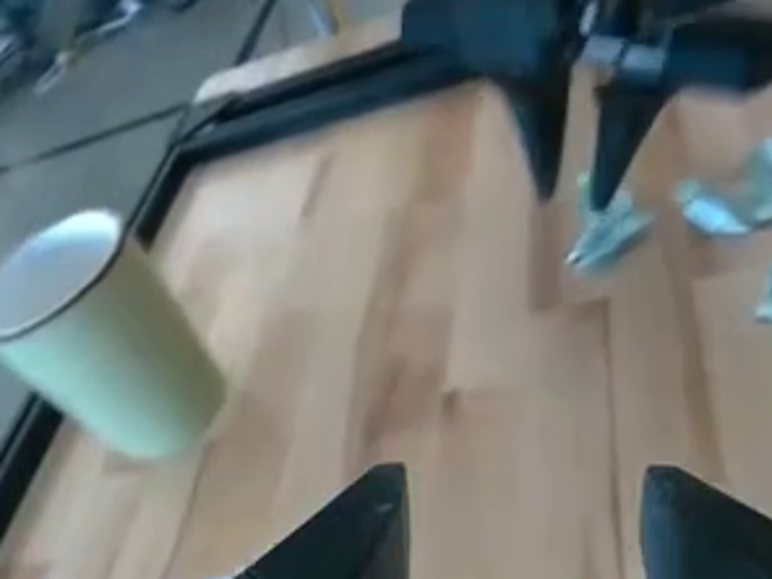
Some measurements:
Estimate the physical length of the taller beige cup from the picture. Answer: Around 5.4 in
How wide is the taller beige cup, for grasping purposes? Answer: Around 3.4 in
